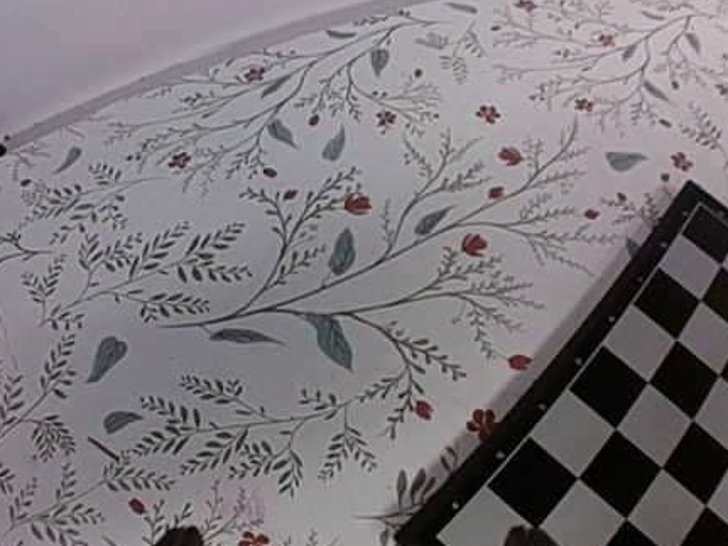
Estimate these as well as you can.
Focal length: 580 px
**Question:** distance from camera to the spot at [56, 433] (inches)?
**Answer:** 11.1 inches

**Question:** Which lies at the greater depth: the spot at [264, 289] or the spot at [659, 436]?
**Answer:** the spot at [264, 289]

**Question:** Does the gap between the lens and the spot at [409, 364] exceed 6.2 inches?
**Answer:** yes

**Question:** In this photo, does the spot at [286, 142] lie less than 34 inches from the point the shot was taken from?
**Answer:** yes

